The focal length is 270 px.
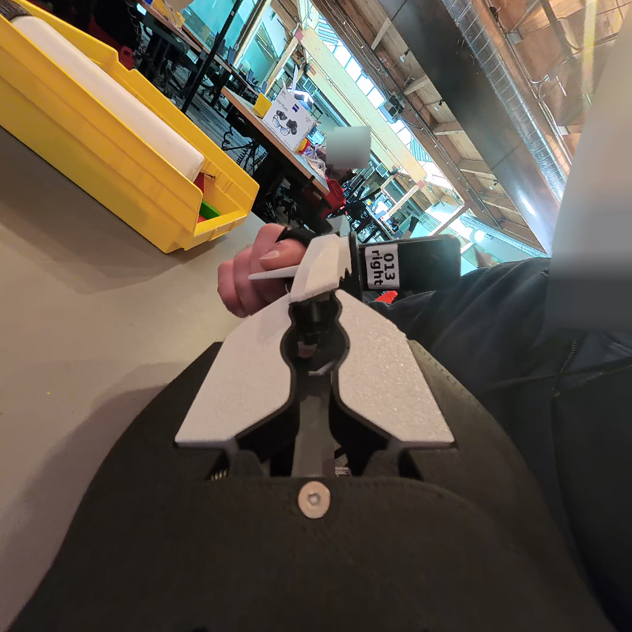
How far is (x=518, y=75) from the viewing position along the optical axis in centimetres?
290.2

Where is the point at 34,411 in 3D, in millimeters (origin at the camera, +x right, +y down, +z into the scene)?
(-172, 58, 162)

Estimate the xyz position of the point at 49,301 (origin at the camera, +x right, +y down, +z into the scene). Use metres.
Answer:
(-0.210, -0.012, 0.208)

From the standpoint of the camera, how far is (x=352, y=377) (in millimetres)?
79

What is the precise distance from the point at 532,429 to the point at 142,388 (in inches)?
12.92

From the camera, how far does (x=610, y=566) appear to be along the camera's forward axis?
16.6cm

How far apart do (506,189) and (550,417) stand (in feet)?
16.438

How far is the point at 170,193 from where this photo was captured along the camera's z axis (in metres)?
0.292

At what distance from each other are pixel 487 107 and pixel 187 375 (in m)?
4.676

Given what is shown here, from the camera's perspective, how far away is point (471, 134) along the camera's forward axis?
363.8cm

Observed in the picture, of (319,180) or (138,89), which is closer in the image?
(138,89)

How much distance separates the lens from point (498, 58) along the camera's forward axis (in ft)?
9.142

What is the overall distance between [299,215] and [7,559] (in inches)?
100.28

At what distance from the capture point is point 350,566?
0.041 metres

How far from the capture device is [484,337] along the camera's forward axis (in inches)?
12.24

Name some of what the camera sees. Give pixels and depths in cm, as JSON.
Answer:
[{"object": "black threaded bolt", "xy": [315, 318], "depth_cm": 11.9}, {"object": "yellow bin", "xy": [113, 150], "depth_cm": 27.8}]

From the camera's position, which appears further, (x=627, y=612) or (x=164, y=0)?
(x=164, y=0)

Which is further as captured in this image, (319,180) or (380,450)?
(319,180)
